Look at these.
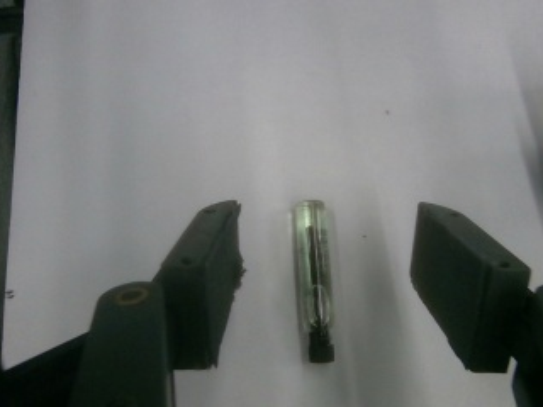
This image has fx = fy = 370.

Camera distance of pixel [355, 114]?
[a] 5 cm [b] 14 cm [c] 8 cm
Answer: b
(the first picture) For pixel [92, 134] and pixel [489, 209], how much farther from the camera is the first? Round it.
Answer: 2 cm
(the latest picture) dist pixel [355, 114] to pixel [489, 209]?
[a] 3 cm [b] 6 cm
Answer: b
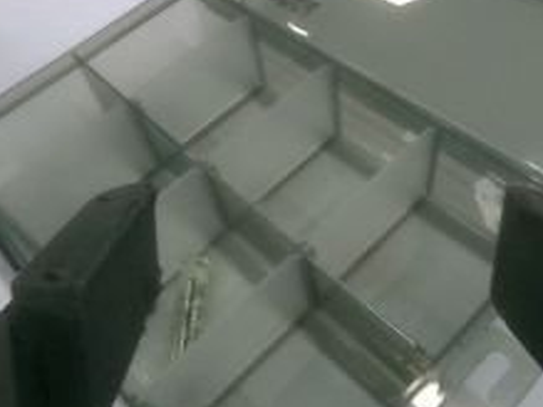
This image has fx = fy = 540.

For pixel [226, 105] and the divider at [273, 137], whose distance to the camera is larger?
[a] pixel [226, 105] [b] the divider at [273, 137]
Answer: a
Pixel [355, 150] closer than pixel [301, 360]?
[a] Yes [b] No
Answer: b
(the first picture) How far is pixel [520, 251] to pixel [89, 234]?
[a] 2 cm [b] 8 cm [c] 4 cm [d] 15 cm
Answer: d
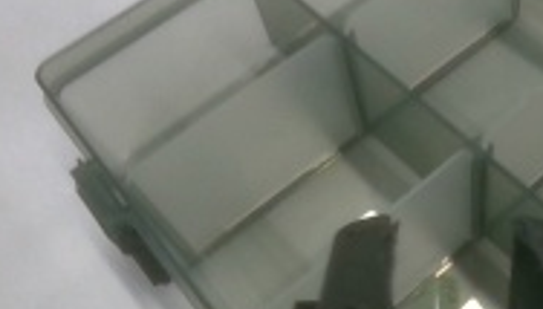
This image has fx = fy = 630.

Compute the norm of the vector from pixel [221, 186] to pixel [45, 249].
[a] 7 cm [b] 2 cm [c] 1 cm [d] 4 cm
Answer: a
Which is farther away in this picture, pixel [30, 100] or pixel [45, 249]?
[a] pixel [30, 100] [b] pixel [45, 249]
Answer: a
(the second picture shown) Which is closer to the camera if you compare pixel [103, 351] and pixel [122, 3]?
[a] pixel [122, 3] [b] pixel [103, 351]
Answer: b
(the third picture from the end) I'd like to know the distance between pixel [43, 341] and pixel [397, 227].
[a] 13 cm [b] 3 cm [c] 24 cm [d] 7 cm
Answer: a
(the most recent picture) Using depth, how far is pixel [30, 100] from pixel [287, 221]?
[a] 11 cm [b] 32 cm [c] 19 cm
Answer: a
